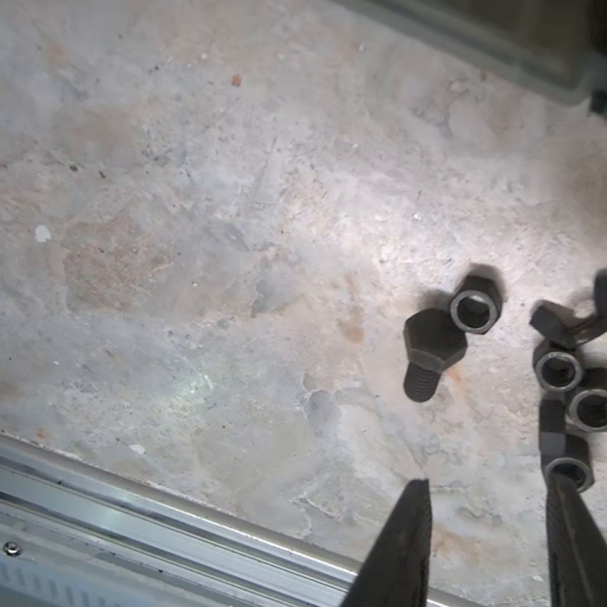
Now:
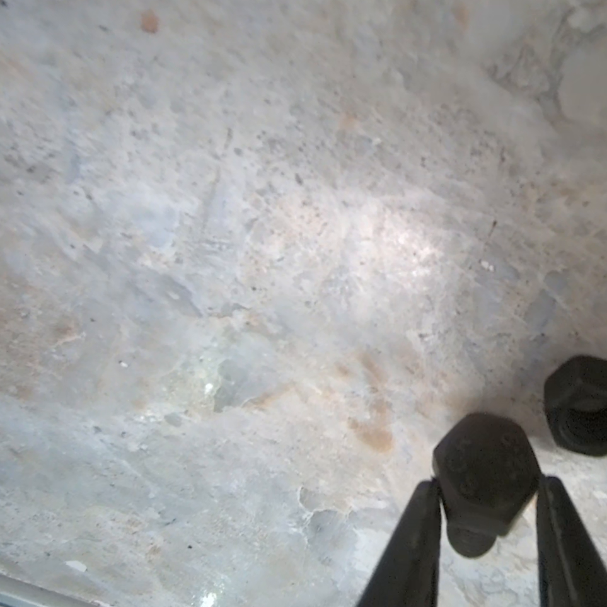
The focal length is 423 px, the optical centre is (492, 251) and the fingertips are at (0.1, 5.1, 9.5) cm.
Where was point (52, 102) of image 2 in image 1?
[175, 121]
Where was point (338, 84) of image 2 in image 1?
[335, 115]
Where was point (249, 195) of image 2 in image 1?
[283, 175]
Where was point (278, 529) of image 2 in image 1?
[287, 408]
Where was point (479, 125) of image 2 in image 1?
[409, 138]
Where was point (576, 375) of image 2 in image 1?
[470, 283]
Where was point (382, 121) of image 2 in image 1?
[358, 135]
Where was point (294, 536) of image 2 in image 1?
[297, 413]
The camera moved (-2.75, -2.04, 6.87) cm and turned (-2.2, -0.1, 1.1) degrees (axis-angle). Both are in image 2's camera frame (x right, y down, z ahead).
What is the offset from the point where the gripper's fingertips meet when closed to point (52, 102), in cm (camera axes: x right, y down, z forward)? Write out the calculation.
Match in image 1: (175, 121)
Lens distortion: small
Corrected for the turn = (175, 121) rotated by (2.2, 0.1, -1.1) degrees = (170, 109)
Parallax in x = 170 - 52 = 118 px
Pixels from centre = 170 - 492 = -322 px
Depth = (focal length * move right - pixels from centre * move ahead) / parallax = (423 * (-2.75) - (-322) * 6.87) / 118 = (-1163.25 - (-2212.14)) / 118 = 1048.89 / 118 = 8.9 cm
Right of the camera = (x - centre x) * depth / focal length = (52 - 492) * 8.9 / 423 = -9.3 cm
Down from the camera = (y - centre y) * depth / focal length = (102 - 251) * 8.9 / 423 = -3.1 cm
Offset = (right, down, depth) - fingertips = (-9.3, -3.1, 8.9) - (0.1, 5.1, 9.5) = (-9.4, -8.2, -0.6) cm
Is that point where the fingertips would close? no
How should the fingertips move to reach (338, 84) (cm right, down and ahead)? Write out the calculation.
Match in image 1: (335, 115)
Lens distortion: small, but non-square pixels can throw off triangulation
Depth ~ 8.0 cm
Right of the camera ~ -2.9 cm
Down from the camera ~ -2.9 cm
Offset = (right, down, depth) - fingertips = (-2.9, -2.9, 8.0) - (0.1, 5.1, 9.5) = (-3.0, -8.0, -1.5) cm
Is that point where the fingertips would close? no
